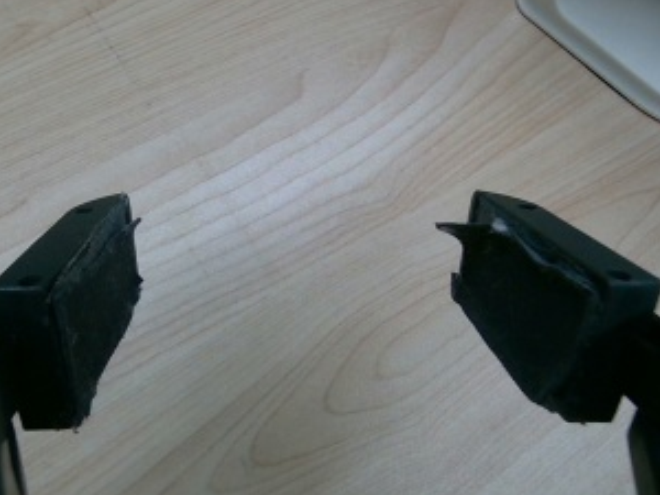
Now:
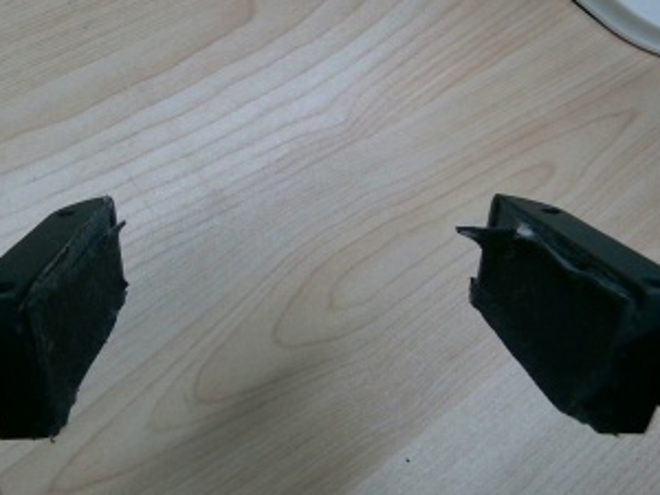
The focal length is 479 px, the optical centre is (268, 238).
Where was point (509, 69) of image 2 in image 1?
[542, 146]
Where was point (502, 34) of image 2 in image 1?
[535, 111]
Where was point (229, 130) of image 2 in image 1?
[281, 204]
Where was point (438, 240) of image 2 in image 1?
hidden
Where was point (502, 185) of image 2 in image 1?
hidden
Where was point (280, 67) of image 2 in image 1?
[327, 143]
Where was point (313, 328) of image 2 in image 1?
[361, 397]
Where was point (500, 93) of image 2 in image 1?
[534, 169]
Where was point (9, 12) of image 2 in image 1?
[81, 90]
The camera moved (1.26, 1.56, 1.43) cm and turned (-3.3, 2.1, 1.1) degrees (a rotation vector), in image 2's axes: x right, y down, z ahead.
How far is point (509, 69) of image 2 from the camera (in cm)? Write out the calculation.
Match in image 1: (542, 146)
Lens distortion: small
With the camera's turn undone = (542, 146) rotated by (3.3, -2.1, -1.1) degrees = (520, 114)
Parallax in y = 114 - 69 = 45 px
Pixels from centre = 114 - 238 = -124 px
Depth = (focal length · move down - pixels from centre · move ahead) / parallax = (479 · 1.56 - (-124) · 1.43) / 45 = (747.24 - (-177.32)) / 45 = 924.56 / 45 = 20.5 cm
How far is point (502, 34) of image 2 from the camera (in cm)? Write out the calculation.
Match in image 1: (535, 111)
Lens distortion: small
With the camera's turn undone = (535, 111) rotated by (3.3, -2.1, -1.1) degrees = (514, 79)
Parallax in y = 79 - 34 = 45 px
Pixels from centre = 79 - 238 = -159 px
Depth = (focal length · move down - pixels from centre · move ahead) / parallax = (479 · 1.56 - (-159) · 1.43) / 45 = (747.24 - (-227.37)) / 45 = 974.61 / 45 = 21.7 cm
